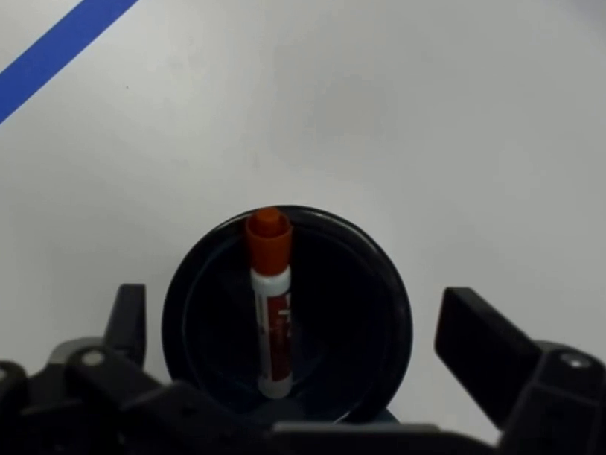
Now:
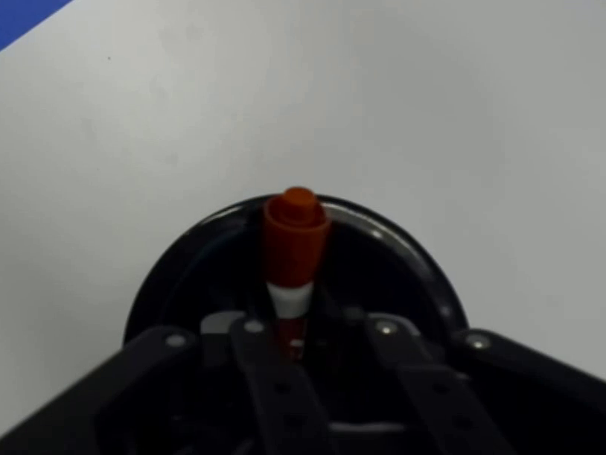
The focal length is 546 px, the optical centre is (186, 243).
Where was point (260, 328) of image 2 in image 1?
on the gripper
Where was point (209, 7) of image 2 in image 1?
[211, 36]
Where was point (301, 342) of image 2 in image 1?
[287, 311]
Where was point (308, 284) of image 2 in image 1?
[285, 271]
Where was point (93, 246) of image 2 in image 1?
[130, 239]
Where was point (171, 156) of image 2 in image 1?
[187, 163]
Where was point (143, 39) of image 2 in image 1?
[158, 67]
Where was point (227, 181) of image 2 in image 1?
[233, 180]
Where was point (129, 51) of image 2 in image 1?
[148, 79]
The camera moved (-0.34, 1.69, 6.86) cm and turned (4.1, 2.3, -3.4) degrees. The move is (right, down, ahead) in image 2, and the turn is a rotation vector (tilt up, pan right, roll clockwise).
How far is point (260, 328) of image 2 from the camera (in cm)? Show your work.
Match in image 1: it moves with the camera, so can't triangulate
Estimated depth ≈ 12.6 cm
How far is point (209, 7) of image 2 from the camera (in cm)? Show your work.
Match in image 1: (211, 36)
Lens distortion: small
Corrected for the turn = (211, 36) rotated by (-4.1, -2.3, 3.4) degrees = (200, 81)
Parallax in y = 81 − 7 = 74 px
Pixels from centre = 81 − 243 = -162 px
Depth = (focal length × move down − pixels from centre × move ahead) ÷ parallax = (546 × 1.69 − (-162) × 6.86) ÷ 74 = (922.74 − (-1111.32)) ÷ 74 = 2034.06 ÷ 74 = 27.5 cm
